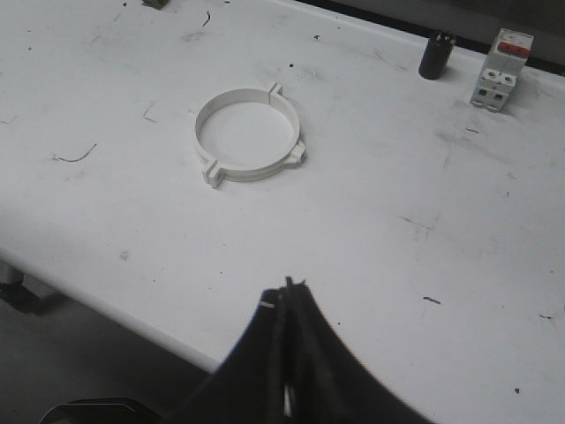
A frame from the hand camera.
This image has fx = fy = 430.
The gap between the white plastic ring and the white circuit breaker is 202 millimetres.
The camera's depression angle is 60 degrees.
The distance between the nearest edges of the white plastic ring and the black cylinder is 170 millimetres.
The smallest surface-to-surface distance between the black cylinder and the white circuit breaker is 38 millimetres.
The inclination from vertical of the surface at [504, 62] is 2 degrees.
